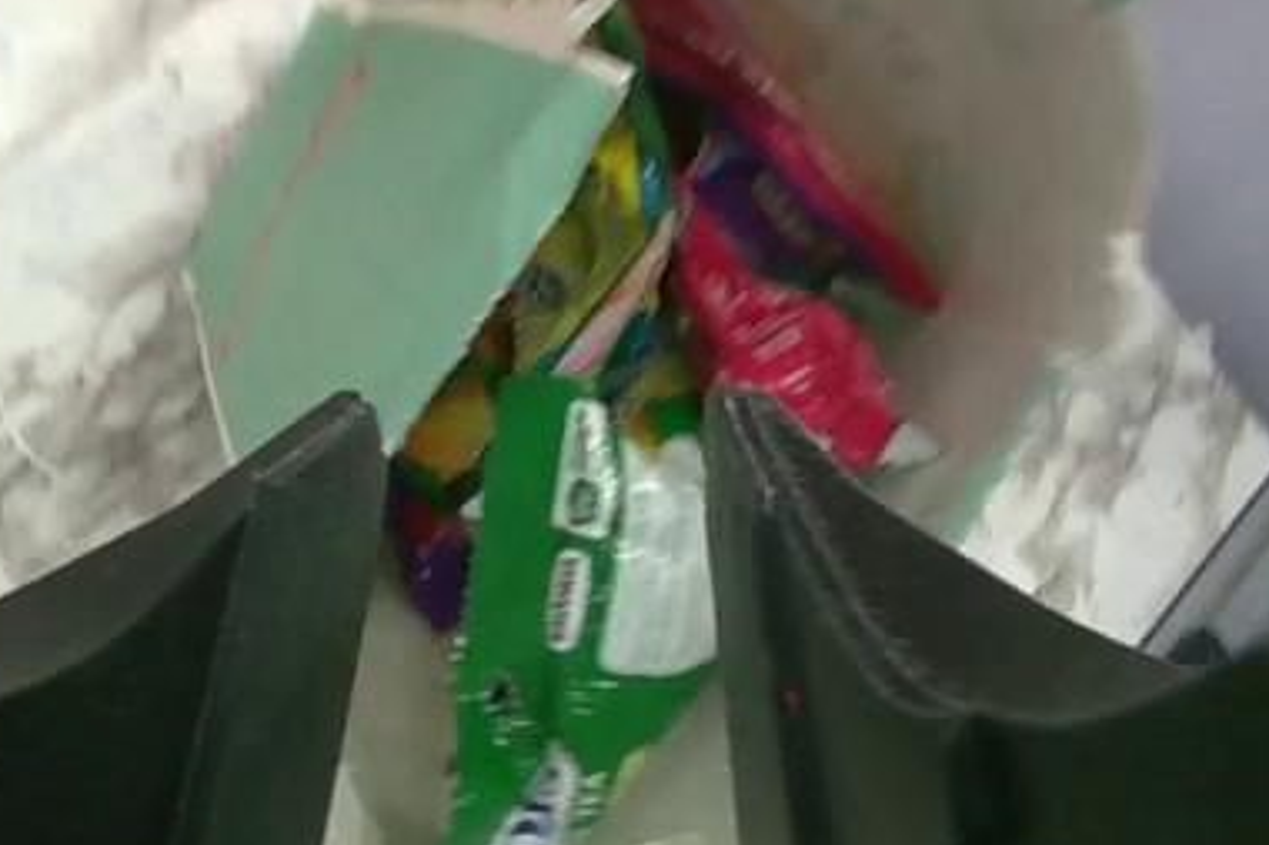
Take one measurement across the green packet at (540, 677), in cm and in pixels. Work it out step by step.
True size ~ 5.7 cm
Opposite edges: (455, 662), (685, 705)
Size in pixels = sqrt((685 - 455)**2 + (705 - 662)**2) = 234 px
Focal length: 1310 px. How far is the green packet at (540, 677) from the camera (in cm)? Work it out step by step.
Depth = focal length * true size / size in pixels = 1310 * 5.7 / 234 = 31.9 cm
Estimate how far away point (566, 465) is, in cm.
29.4
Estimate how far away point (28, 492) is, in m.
0.398
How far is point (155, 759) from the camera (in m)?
0.067
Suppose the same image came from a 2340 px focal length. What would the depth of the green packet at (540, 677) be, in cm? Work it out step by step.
Depth = focal length * true size / size in pixels = 2340 * 5.7 / 234 = 57.0 cm
